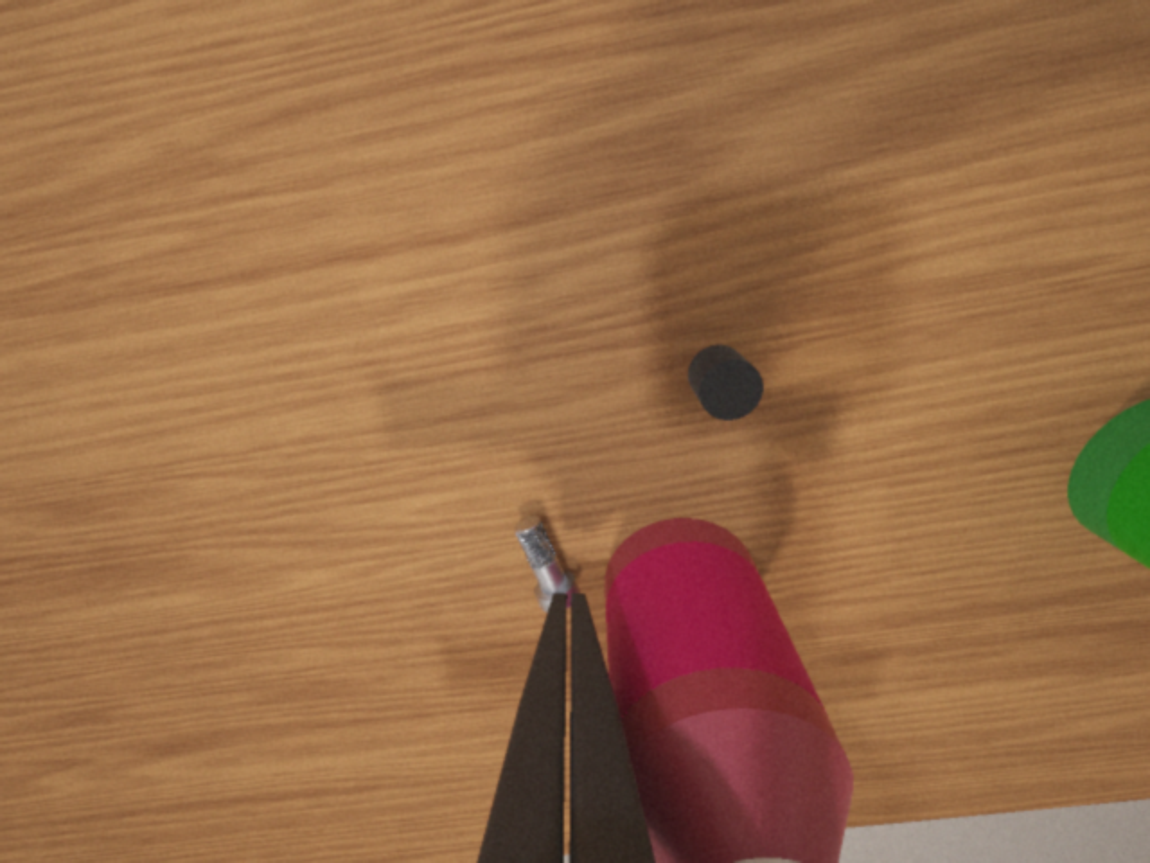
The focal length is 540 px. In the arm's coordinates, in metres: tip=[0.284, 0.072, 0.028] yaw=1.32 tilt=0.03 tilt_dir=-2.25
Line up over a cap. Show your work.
Cap: at (725, 382)
Where the gripper would land: (572, 545)
Gap right in the picture ~ 0.043 m
Gap up in the picture ~ 0.068 m
Picture right, in the arm's axes = (cos(yaw), sin(yaw)) = (cos(1.32), sin(1.32)) = (0.248, 0.969)
Picture up, in the arm's axes = (-sin(yaw), cos(yaw)) = (-0.969, 0.248)
Move = gap right * picture right + gap up * picture up = 0.043 * (0.248, 0.969) + 0.068 * (-0.969, 0.248) = (-0.055, 0.059) m
New position = tip + move = (0.284, 0.072) + (-0.055, 0.059) = (0.229, 0.131) m
Distance to move = sqrt((-0.055)**2 + 0.059**2) = 0.081 m
Lined up already (within 0.02 m)? 0.081 >= 0.02, so no
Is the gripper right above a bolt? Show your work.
Bolt: at (543, 563)
Where the gripper would land: (572, 545)
Gap right in the picture ~ -0.009 m
Gap up in the picture ~ 0.001 m
Picture right, in the arm's axes = (cos(yaw), sin(yaw)) = (cos(1.32), sin(1.32)) = (0.248, 0.969)
Picture up, in the arm's axes = (-sin(yaw), cos(yaw)) = (-0.969, 0.248)
Move = gap right * picture right + gap up * picture up = -0.009 * (0.248, 0.969) + 0.001 * (-0.969, 0.248) = (-0.003, -0.008) m
New position = tip + move = (0.284, 0.072) + (-0.003, -0.008) = (0.281, 0.064) m
Distance to move = sqrt((-0.003)**2 + (-0.008)**2) = 0.009 m
Lined up (within 0.02 m)? 0.009 < 0.02, so yes
